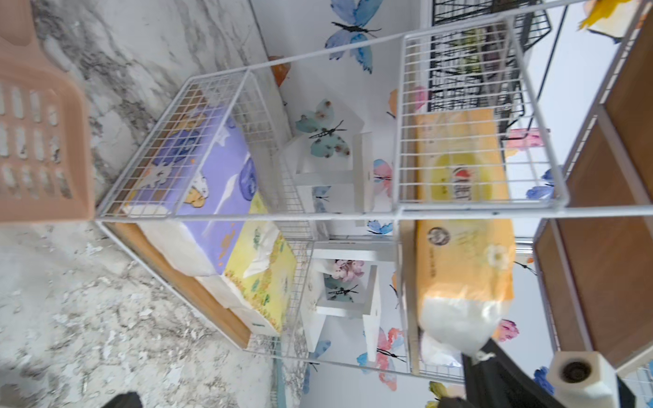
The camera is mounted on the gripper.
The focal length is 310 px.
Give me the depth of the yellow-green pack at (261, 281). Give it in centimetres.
The distance from the camera to the yellow-green pack at (261, 281) is 38.9 cm.
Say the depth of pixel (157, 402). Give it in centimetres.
Pixel (157, 402) is at a depth of 29.1 cm.
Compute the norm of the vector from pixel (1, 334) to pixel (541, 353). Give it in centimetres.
The distance of pixel (1, 334) from pixel (541, 353) is about 94.1 cm.
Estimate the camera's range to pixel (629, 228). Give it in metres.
Pixel (629, 228) appears at a camera distance of 0.280 m.
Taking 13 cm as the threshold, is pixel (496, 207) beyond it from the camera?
yes
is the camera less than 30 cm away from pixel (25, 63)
yes
